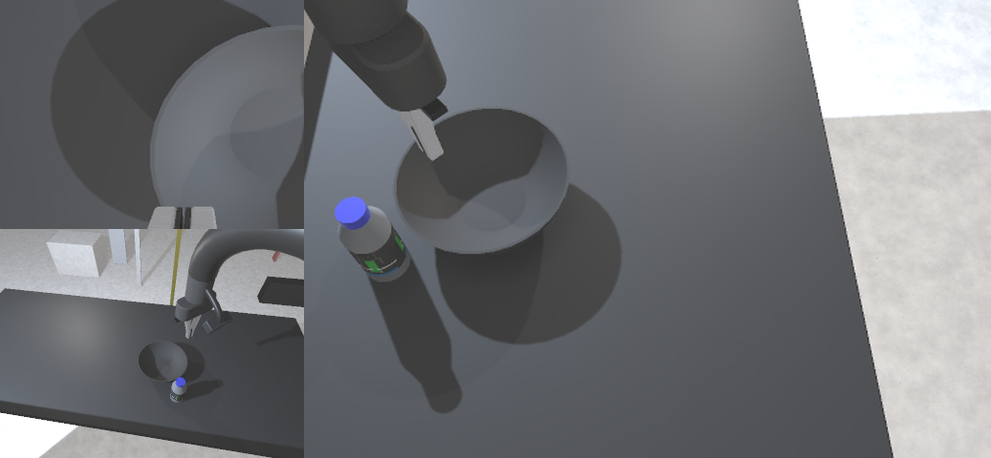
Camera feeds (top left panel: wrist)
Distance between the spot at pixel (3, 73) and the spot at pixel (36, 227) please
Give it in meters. 0.142 m
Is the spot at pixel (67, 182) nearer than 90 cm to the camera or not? yes
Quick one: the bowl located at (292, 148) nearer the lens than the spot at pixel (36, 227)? yes
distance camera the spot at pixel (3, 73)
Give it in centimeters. 37.6 cm
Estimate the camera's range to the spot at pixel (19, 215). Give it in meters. 0.420 m
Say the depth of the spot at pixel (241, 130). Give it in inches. 14.0 in
